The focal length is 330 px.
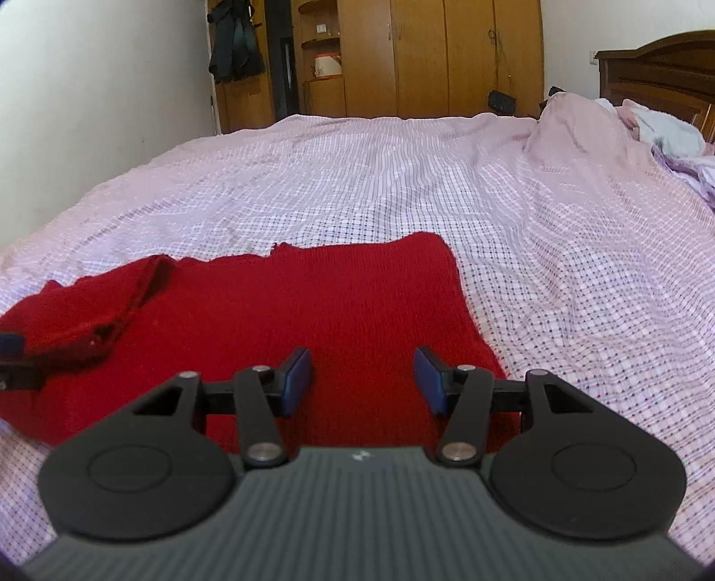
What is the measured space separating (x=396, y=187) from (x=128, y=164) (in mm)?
2528

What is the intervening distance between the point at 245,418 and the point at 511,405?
7.6 cm

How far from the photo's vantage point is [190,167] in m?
0.75

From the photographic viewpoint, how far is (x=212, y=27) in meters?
2.35

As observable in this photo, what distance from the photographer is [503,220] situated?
1.059 feet

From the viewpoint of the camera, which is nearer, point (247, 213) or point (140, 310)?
point (140, 310)

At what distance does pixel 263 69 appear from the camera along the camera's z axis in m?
2.41

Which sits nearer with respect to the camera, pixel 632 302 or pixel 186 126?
pixel 632 302

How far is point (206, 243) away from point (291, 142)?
584mm

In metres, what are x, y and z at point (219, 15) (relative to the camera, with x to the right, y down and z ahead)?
(-1.305, -2.407, 2.071)

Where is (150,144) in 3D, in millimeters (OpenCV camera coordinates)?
(-1760, -1137, 2173)

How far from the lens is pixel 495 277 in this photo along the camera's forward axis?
0.810ft

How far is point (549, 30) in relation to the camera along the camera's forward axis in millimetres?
1651

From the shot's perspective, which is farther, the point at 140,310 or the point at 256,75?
the point at 256,75

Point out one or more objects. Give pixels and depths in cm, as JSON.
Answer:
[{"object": "wooden wardrobe", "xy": [447, 58], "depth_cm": 207.0}, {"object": "checked pink bedsheet", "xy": [402, 178], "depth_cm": 44.6}]

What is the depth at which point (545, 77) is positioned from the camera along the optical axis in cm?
195.6

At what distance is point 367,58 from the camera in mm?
2172

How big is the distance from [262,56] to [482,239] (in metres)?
3.01
